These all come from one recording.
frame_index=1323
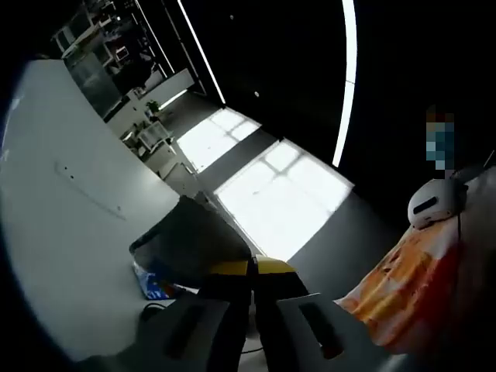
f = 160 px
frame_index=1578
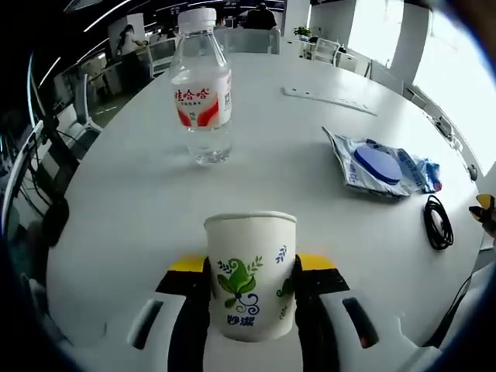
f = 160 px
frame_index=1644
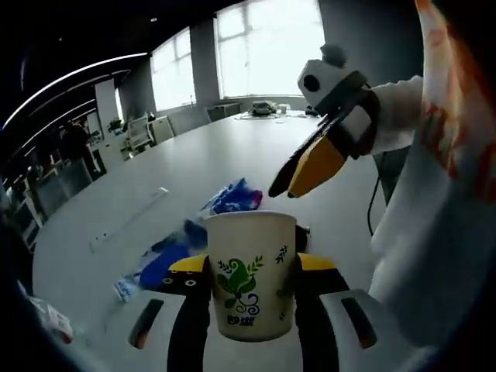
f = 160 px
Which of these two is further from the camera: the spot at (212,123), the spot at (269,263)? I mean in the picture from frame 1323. The spot at (212,123)
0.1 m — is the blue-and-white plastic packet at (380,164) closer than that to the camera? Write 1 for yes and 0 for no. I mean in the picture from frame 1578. 0
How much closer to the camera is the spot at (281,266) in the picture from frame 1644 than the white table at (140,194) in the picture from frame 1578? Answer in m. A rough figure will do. 0.1 m
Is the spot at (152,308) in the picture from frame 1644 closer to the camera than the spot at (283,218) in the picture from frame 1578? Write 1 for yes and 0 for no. 1
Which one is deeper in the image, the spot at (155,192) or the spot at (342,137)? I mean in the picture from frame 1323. The spot at (342,137)
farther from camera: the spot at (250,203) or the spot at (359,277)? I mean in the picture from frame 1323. The spot at (250,203)
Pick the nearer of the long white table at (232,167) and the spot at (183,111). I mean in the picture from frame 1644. The long white table at (232,167)
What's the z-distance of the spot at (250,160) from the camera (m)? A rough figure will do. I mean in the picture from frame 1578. 0.2 m
